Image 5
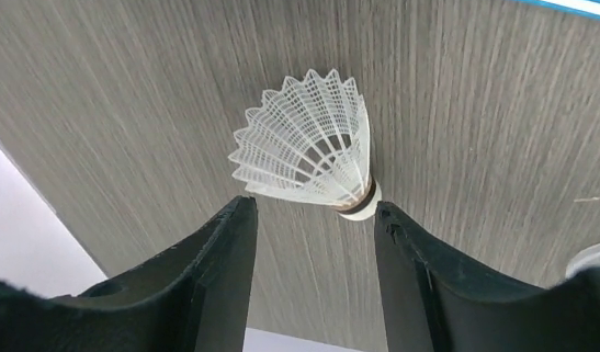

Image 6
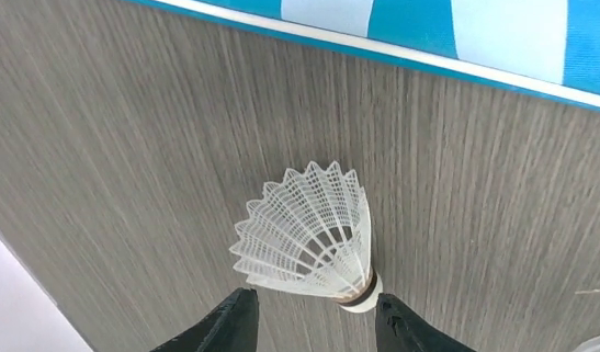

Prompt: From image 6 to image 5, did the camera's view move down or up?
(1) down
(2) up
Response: 1

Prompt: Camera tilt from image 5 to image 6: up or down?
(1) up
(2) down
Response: 1

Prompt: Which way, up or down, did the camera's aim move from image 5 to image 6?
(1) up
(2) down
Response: 1

